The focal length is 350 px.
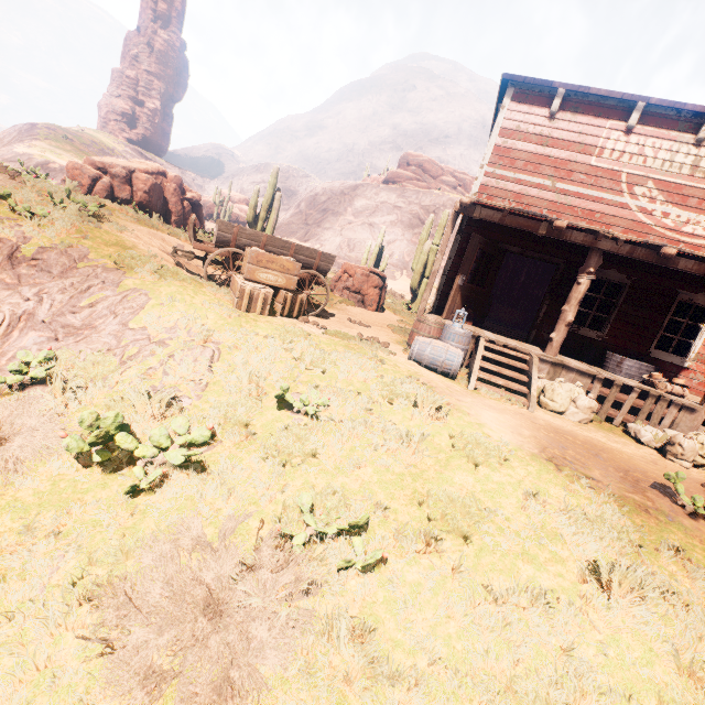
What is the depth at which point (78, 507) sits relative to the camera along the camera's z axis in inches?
123

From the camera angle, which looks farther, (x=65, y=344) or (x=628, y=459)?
(x=628, y=459)

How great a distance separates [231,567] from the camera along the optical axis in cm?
270

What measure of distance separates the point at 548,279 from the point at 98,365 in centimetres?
1747

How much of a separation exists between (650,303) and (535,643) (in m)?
9.49

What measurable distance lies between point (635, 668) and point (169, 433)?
14.4 ft

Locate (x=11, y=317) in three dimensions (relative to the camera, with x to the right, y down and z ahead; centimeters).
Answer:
(-504, -51, 521)

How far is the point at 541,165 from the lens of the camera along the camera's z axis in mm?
9094

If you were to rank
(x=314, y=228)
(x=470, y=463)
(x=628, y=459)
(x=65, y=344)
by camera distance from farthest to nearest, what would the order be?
1. (x=314, y=228)
2. (x=628, y=459)
3. (x=65, y=344)
4. (x=470, y=463)

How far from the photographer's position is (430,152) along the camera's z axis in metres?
74.4

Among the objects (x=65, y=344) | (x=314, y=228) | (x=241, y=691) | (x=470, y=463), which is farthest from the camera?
(x=314, y=228)

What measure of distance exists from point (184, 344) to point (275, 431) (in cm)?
223

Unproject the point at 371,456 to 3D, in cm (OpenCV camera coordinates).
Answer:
(23, 123, 415)

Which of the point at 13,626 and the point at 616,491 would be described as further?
the point at 616,491

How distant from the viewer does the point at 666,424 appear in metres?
7.55

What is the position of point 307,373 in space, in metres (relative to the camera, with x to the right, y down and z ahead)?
(-0.68, 0.33, 5.41)

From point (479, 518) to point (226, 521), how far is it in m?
2.38

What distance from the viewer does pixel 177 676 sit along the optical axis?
7.18 ft

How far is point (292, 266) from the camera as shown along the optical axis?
7.29 meters

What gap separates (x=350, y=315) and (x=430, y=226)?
26.8 ft

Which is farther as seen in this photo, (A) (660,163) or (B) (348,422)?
(A) (660,163)

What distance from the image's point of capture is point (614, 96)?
8.27m

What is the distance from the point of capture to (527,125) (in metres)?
9.05
